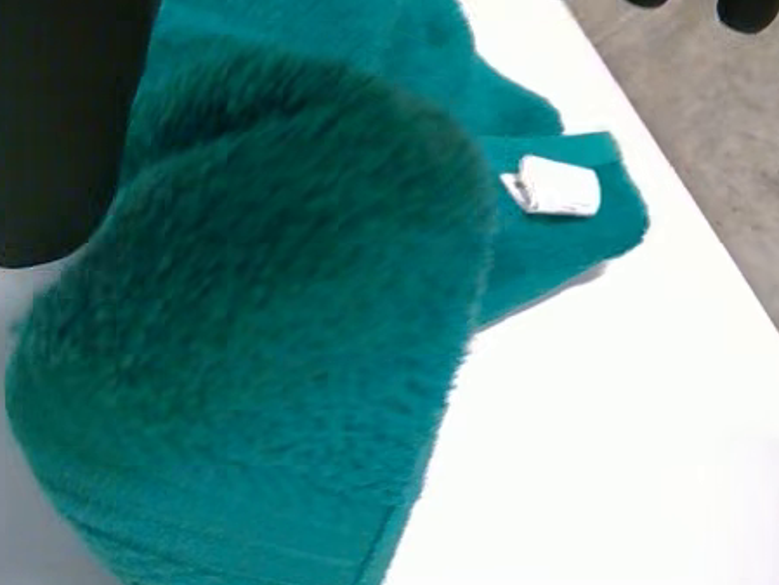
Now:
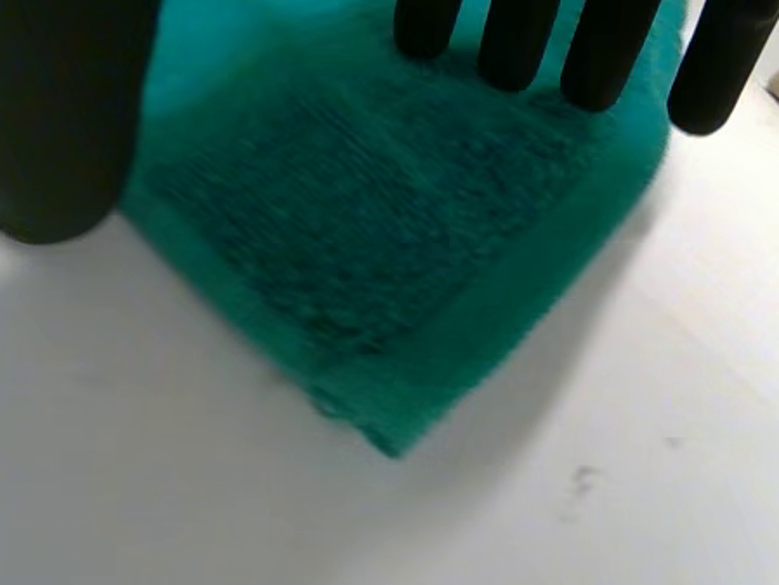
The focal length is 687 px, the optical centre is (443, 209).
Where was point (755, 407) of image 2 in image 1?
out of view
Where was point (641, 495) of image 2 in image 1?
out of view
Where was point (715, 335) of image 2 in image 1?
out of view
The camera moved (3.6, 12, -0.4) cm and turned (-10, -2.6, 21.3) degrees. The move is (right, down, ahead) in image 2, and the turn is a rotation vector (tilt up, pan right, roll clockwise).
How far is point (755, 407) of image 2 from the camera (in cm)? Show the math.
Same point in image 1: out of view, so can't triangulate
Depth by eye ≈ 14.2 cm
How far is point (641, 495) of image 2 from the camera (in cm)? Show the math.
Same point in image 1: out of view, so can't triangulate
Depth by eye ≈ 11.3 cm
